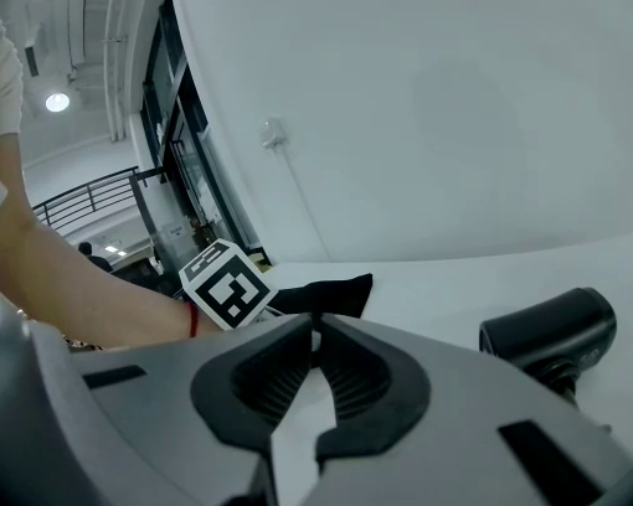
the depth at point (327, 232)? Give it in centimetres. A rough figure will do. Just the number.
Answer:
66
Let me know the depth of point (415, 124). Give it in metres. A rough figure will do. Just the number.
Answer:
0.33
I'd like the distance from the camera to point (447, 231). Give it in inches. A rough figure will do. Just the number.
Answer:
16
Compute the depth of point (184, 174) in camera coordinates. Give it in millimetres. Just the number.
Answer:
2131
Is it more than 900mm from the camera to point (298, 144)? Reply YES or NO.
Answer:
NO.
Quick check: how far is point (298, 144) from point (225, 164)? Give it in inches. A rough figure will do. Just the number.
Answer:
19
